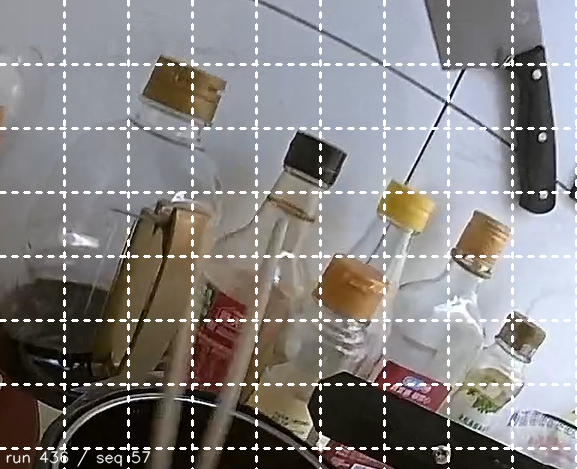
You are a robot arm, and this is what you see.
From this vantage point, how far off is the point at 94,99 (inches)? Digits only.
12.6

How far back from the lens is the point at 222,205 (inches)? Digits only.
14.2

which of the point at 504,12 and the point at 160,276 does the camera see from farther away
point at 504,12

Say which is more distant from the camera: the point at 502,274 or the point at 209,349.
point at 502,274

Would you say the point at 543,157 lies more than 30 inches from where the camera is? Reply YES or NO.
NO

